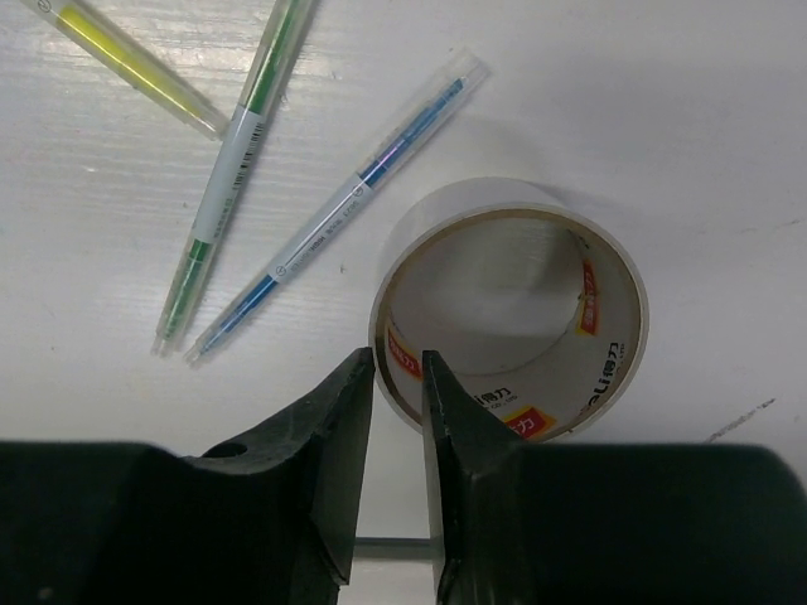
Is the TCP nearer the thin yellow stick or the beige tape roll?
beige tape roll

